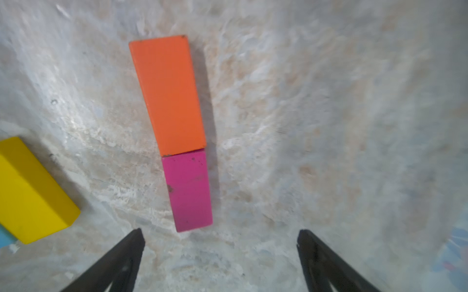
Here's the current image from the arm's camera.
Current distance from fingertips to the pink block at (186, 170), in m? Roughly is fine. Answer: Distance is 0.05 meters.
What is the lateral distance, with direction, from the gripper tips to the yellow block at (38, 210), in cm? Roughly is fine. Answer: 12 centimeters to the left, roughly.
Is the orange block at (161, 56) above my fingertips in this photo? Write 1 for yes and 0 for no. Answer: 1.
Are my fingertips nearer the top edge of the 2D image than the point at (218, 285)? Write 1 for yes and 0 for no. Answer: 1.
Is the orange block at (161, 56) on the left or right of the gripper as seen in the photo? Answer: Left, as far as I can tell.
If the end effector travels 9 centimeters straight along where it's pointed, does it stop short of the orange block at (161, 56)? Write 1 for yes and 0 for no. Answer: 0
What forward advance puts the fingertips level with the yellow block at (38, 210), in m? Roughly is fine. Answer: Around 0.01 meters forward.
